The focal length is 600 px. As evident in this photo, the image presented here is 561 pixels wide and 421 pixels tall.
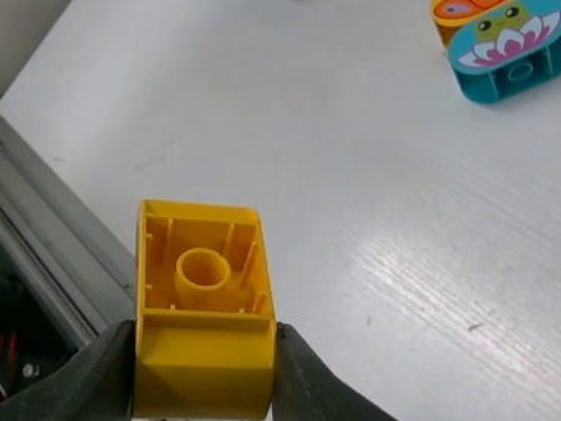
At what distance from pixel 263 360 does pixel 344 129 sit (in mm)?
297

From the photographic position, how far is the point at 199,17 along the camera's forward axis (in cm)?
53.2

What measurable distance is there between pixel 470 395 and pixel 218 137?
262 millimetres

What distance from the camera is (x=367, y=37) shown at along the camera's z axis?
0.434m

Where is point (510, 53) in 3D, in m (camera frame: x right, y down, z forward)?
(0.123, -0.084, 0.341)

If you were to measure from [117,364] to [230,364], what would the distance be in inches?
1.04

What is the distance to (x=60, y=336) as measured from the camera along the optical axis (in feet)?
1.505

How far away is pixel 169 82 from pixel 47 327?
23.1cm

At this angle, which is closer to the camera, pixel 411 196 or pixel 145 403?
pixel 145 403

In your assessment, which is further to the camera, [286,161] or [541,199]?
[286,161]

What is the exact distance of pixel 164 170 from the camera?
1.570ft

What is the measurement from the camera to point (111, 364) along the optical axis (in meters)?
0.110

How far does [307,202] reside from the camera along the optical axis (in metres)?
0.401

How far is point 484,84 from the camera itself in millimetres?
359

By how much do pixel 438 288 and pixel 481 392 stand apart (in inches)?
2.40

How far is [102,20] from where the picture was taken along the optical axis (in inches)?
23.90

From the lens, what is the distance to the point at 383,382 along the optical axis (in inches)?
12.99

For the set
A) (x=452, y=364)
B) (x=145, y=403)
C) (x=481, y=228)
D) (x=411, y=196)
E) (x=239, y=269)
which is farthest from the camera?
(x=411, y=196)

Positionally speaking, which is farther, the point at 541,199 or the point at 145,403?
the point at 541,199

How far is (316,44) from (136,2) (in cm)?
23.2

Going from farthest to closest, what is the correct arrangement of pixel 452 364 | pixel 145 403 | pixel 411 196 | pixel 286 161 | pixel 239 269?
1. pixel 286 161
2. pixel 411 196
3. pixel 452 364
4. pixel 239 269
5. pixel 145 403

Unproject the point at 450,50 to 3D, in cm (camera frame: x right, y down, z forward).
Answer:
(9.7, -9.1, 36.0)

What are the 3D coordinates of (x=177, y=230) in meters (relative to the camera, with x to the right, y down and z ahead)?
(-0.027, 0.005, 0.154)
